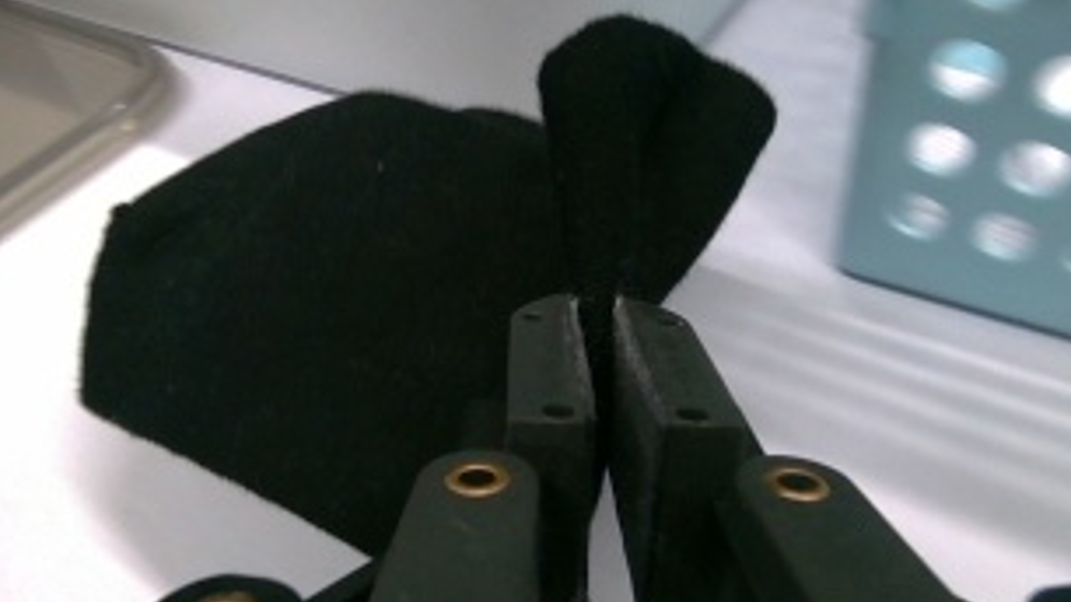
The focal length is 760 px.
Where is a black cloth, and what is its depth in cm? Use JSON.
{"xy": [316, 271], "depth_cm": 17.0}
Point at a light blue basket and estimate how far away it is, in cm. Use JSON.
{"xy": [1058, 204], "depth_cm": 12.7}
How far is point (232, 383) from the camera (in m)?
0.15
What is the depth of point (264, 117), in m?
0.23
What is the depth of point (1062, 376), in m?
0.14
